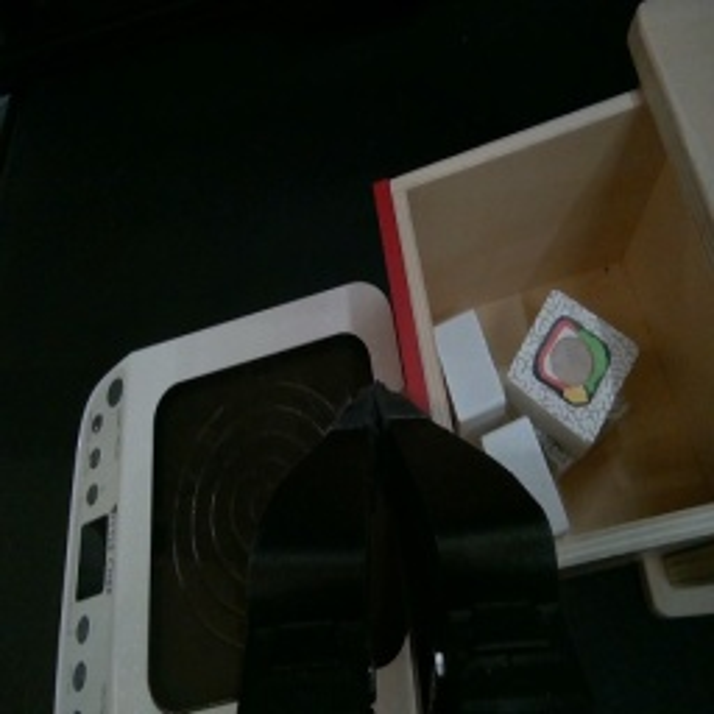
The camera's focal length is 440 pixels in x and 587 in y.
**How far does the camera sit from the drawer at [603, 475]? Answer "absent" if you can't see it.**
20.0 centimeters.

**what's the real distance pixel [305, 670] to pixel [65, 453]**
25.2 centimeters.

